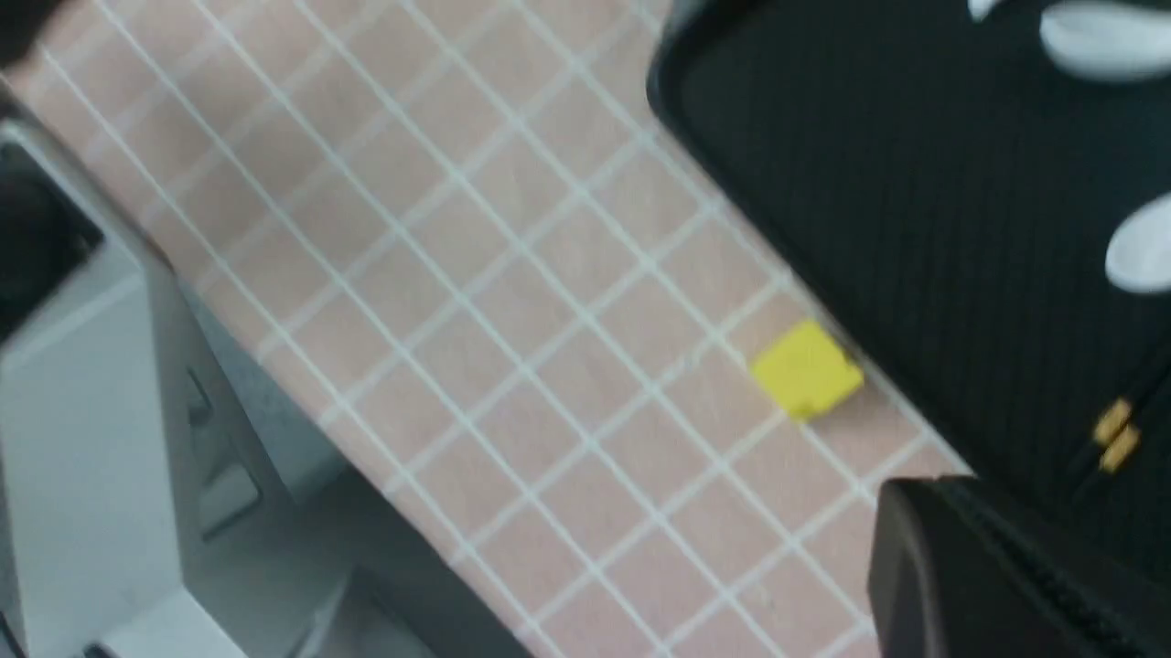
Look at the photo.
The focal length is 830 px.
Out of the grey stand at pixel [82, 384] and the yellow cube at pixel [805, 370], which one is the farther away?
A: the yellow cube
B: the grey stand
B: the grey stand
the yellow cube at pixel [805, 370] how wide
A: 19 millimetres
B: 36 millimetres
B: 36 millimetres
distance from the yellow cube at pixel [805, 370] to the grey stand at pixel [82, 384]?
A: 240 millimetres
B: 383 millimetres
B: 383 millimetres
